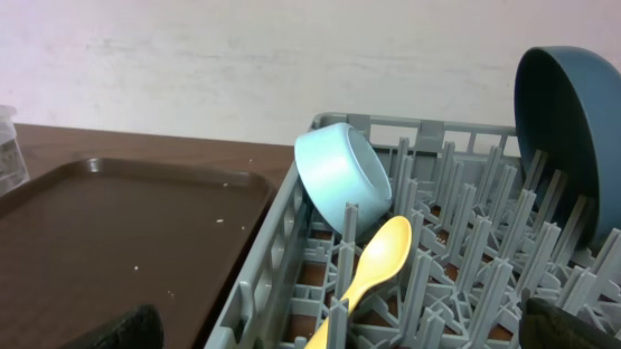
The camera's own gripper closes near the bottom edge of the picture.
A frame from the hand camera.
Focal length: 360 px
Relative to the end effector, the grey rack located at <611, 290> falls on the right.
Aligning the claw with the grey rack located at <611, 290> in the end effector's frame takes 0.252 metres to the right and 0.140 metres down.
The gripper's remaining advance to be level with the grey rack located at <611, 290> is 0.194 metres.
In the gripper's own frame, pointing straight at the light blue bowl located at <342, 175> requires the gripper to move down.
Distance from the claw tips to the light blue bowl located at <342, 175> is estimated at 0.230 metres.
